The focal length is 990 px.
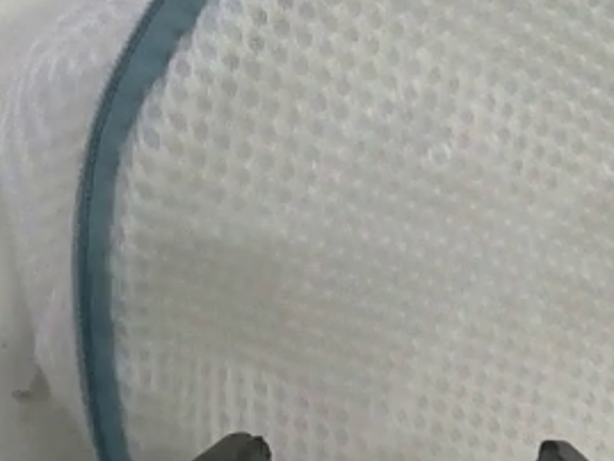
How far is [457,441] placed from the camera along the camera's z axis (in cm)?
18.0

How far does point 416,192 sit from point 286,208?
0.88 inches

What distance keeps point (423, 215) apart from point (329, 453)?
46mm

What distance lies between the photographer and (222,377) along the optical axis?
0.17 m

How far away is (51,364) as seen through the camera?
202 mm

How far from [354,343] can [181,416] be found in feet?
0.10

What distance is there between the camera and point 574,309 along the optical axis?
7.10 inches

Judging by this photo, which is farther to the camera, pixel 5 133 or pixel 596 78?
pixel 5 133

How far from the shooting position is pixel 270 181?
0.530 feet

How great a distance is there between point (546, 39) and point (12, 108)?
9.7cm

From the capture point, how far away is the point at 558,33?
164 millimetres

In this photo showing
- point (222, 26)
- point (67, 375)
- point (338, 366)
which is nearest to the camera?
point (222, 26)

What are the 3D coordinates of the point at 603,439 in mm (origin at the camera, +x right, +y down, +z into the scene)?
(58, 41, 186)

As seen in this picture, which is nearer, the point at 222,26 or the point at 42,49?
the point at 222,26

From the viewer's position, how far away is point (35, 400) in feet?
0.68

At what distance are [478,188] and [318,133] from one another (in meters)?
0.03

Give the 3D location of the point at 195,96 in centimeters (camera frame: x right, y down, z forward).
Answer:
(-1.6, -2.0, 15.4)

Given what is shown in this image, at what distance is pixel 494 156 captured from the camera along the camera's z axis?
0.17 metres

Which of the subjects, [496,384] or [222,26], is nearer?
[222,26]

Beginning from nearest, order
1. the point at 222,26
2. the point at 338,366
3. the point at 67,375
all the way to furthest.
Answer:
the point at 222,26 < the point at 338,366 < the point at 67,375

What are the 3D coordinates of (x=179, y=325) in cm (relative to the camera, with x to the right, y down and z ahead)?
(-2.1, 1.6, 16.6)

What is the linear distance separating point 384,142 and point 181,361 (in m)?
0.05

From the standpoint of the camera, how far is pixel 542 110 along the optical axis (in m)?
0.17
